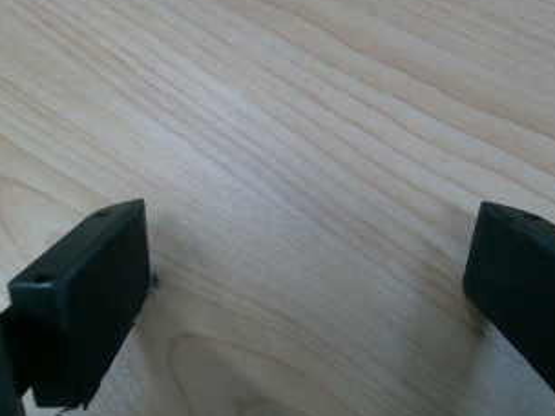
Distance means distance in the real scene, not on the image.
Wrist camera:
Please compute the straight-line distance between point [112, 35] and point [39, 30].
28mm

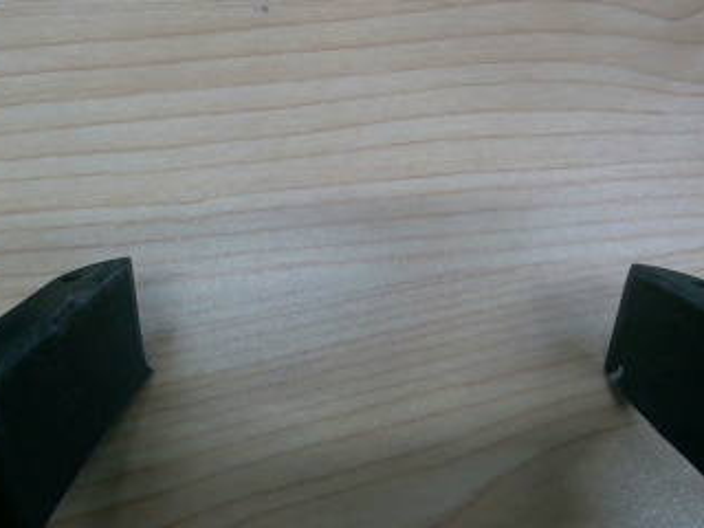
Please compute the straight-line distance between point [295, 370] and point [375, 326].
19mm

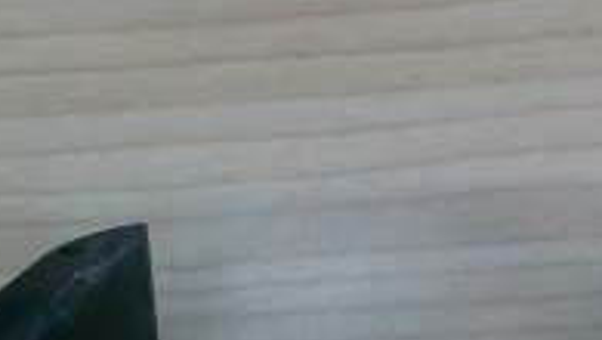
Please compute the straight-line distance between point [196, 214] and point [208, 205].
3mm

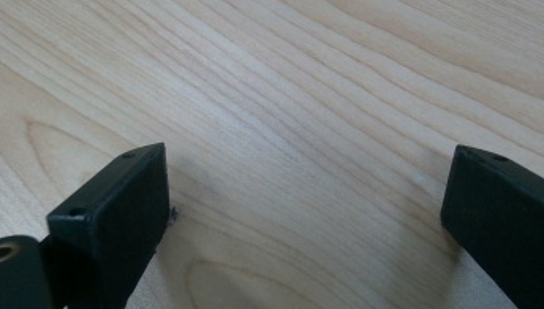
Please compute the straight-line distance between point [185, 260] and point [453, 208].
75mm

